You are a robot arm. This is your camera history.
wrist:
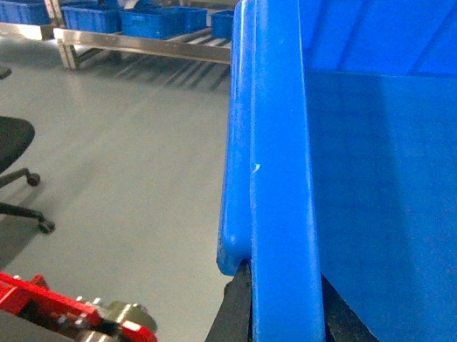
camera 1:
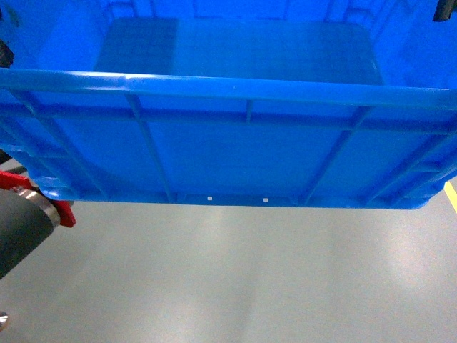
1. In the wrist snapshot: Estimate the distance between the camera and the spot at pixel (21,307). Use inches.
15.4 in.
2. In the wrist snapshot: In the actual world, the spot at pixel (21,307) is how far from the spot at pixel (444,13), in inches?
19.2 in.
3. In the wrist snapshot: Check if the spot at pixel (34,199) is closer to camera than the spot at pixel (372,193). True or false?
False.
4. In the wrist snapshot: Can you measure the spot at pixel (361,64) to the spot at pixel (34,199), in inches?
71.4 in.
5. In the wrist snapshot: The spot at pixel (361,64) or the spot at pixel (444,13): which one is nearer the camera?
The spot at pixel (444,13).
